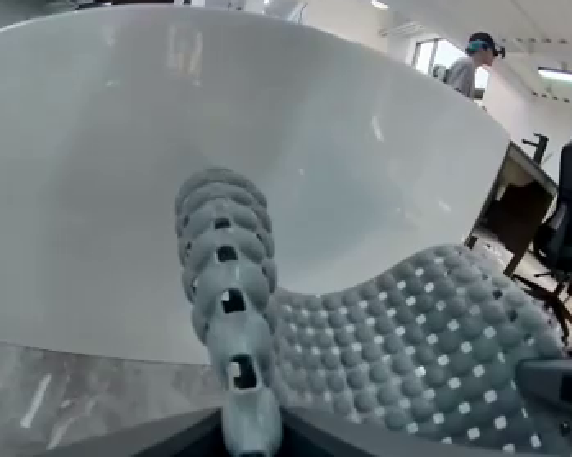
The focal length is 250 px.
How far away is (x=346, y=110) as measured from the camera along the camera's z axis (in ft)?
1.119

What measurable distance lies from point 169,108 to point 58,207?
0.680 feet

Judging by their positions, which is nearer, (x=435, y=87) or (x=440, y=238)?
(x=435, y=87)

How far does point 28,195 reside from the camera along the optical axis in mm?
248

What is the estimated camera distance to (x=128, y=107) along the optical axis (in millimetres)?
261

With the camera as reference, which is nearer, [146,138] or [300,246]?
[146,138]

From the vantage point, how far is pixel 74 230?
28.9 centimetres

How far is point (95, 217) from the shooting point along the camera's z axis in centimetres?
29.4

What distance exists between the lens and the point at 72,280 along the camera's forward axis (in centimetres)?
31.1

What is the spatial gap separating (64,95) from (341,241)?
44.0cm

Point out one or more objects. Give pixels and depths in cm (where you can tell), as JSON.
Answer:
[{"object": "person", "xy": [479, 58]}, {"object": "white bathtub", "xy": [59, 177], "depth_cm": 25.8}, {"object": "knobbly strip", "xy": [228, 310]}]

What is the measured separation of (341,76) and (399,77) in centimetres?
9.5

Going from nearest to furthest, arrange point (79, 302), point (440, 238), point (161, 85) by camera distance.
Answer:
1. point (161, 85)
2. point (79, 302)
3. point (440, 238)

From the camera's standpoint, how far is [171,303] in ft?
1.219

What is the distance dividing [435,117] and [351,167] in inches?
6.76

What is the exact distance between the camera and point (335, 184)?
0.370m

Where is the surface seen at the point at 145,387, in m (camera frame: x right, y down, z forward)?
(-0.256, 0.283, 0.343)

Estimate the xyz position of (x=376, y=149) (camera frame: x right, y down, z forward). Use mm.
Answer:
(133, -119, 369)
